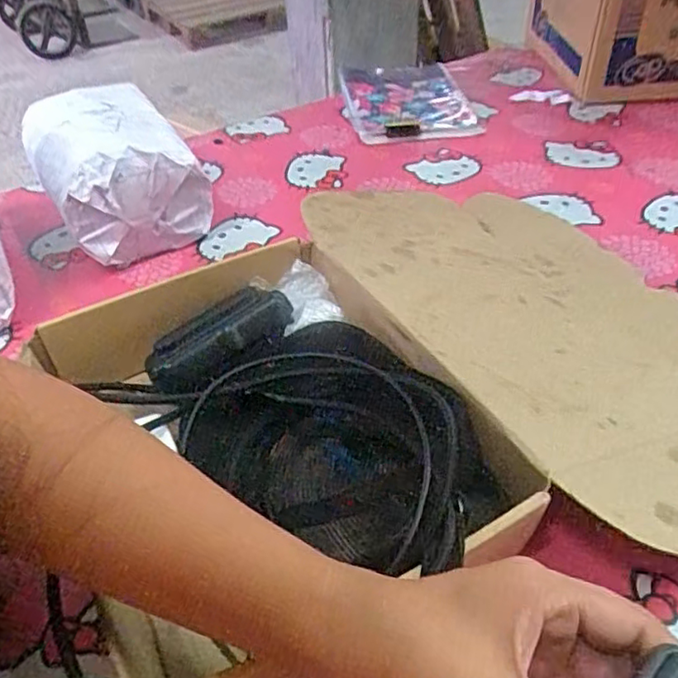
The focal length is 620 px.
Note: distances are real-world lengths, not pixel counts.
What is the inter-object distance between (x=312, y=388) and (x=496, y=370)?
0.119 m

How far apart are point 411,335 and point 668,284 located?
0.274 meters

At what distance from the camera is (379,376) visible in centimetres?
39.4

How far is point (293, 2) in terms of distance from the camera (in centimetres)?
158.8

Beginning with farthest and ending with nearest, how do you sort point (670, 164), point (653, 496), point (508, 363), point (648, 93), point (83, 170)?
point (648, 93) > point (670, 164) > point (83, 170) > point (508, 363) > point (653, 496)

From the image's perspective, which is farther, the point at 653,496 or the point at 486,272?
the point at 486,272

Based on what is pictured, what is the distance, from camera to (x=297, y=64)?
173.7 cm

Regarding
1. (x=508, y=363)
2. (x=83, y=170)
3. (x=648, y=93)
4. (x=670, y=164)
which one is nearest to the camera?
(x=508, y=363)

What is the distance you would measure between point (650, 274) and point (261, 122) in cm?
49.5

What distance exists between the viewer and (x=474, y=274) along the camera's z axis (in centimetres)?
52.0

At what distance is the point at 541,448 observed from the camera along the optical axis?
0.347 metres

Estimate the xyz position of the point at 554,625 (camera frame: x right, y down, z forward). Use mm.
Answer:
(74, 99, 216)

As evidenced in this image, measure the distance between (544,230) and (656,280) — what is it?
0.374ft

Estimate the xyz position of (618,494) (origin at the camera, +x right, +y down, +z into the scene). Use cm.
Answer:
(14.6, 8.1, 32.7)

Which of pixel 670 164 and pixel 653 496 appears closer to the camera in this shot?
pixel 653 496

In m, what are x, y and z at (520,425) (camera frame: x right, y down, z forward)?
(0.103, 0.049, 0.355)

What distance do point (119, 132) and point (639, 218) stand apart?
490 millimetres

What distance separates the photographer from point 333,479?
399 mm

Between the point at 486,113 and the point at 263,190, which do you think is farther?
the point at 486,113

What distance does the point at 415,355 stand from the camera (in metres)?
0.407

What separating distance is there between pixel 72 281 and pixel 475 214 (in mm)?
395

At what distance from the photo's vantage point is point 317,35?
4.965ft

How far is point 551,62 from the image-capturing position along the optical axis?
0.775m
